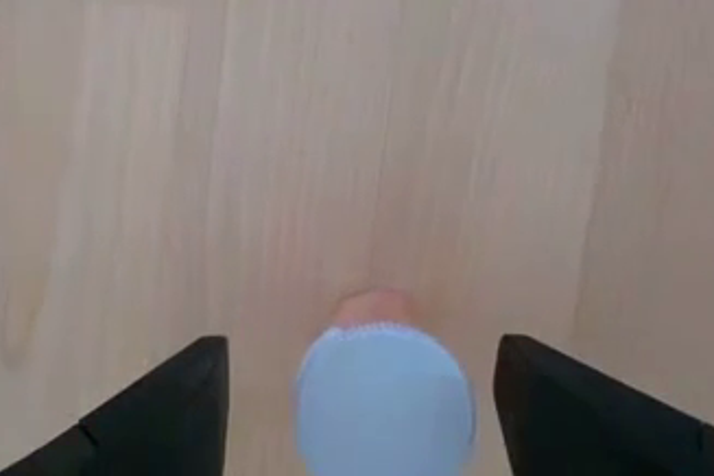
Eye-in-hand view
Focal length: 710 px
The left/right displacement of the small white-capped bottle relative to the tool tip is 3mm to the right.
